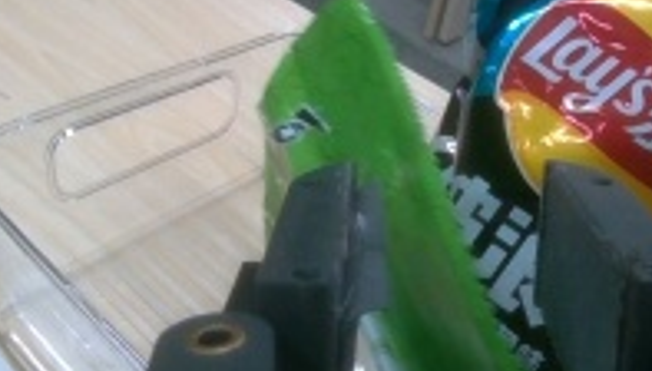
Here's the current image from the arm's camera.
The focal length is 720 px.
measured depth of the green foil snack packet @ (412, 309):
9.9 centimetres
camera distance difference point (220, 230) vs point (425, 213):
22.5 centimetres
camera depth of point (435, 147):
18.9 centimetres
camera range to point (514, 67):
15.7 centimetres
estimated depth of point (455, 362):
10.7 centimetres
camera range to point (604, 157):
14.7 centimetres
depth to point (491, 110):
15.9 centimetres
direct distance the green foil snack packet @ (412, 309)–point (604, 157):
7.1 centimetres
